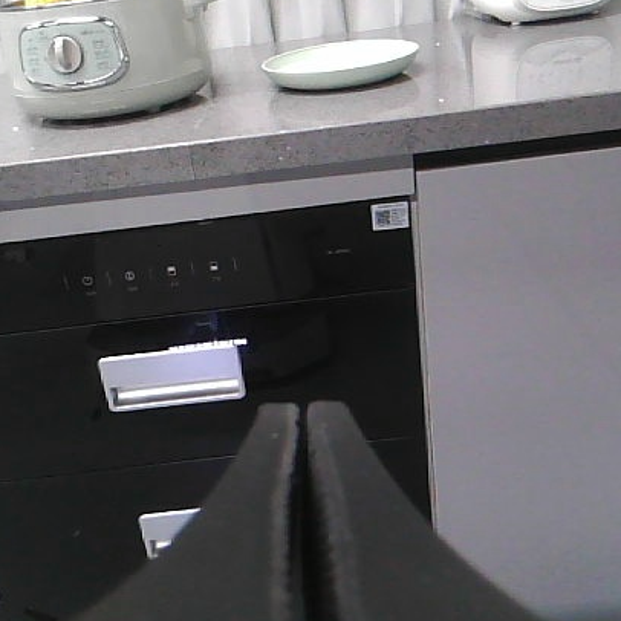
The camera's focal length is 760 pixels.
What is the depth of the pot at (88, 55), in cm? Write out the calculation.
Physical size ≈ 23.2 cm
Edges: (6, 66), (205, 40)
Size in pixels = √((205 − 6)² + (66 − 40)²) = 201 px
Distance = focal length × physical size / size in pixels = 760 × 23.2 / 201 = 87.7 cm
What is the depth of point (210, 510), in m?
0.084
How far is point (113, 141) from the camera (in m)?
0.804
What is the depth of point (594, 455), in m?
0.952
